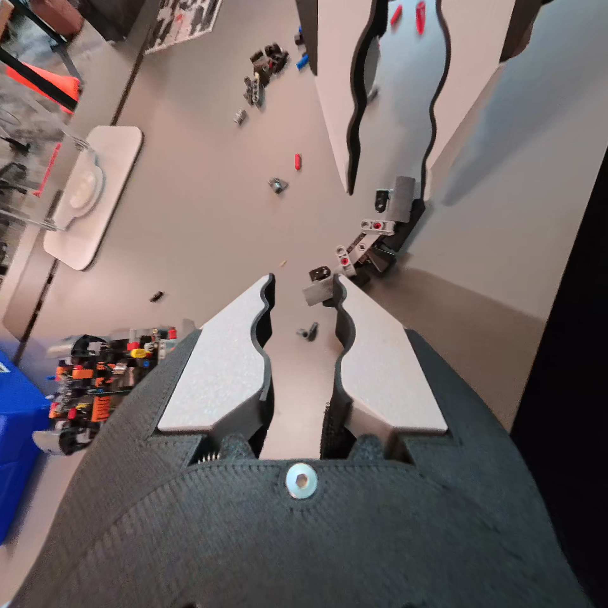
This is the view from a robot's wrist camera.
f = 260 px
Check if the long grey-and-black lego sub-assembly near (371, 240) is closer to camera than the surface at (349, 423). No.
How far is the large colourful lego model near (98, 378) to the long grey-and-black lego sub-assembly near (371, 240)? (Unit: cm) 28.0 cm.
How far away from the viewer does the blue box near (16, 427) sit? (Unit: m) 0.293 m.
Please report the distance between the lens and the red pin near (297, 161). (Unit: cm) 23.9 cm.
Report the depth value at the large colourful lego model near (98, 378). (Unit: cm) 24.6 cm.
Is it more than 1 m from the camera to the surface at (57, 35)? Yes.
